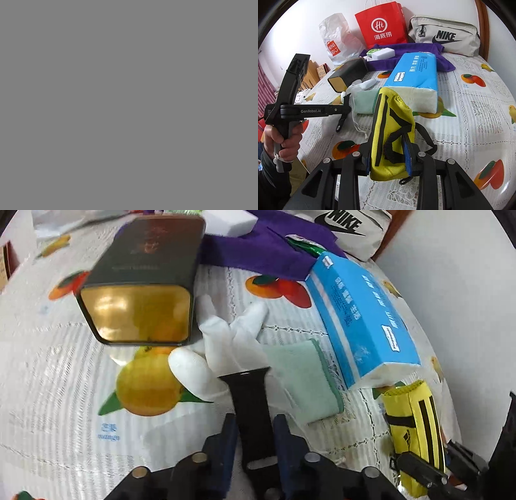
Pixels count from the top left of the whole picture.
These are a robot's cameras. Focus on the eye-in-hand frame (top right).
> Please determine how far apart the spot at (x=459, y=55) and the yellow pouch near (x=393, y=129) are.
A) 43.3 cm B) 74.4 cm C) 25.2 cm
A
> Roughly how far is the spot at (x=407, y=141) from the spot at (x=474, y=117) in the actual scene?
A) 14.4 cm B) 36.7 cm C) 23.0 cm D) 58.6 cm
A
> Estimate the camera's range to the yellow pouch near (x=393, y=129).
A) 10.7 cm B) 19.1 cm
A
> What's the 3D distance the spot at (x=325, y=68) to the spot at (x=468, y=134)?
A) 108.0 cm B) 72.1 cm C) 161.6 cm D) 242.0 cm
A
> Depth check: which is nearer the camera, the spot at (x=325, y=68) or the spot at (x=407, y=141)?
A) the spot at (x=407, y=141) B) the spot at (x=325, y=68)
A
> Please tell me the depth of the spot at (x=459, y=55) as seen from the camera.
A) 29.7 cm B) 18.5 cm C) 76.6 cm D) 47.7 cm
A
